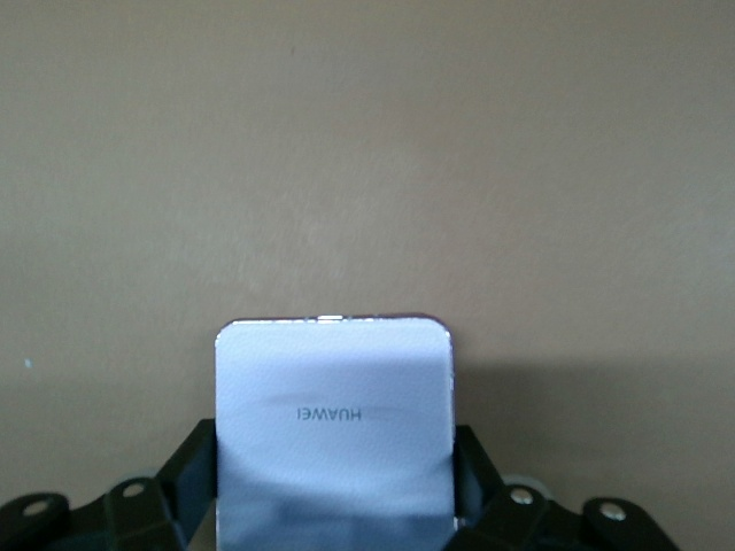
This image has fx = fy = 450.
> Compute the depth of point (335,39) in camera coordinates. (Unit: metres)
0.174 m.
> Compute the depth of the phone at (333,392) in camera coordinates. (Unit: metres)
0.137 m.
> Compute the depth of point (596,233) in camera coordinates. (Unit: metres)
0.161 m.
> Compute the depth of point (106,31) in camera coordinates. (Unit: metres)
0.179 m.
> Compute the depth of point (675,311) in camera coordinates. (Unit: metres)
0.156 m.
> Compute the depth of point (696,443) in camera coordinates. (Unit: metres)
0.152 m.
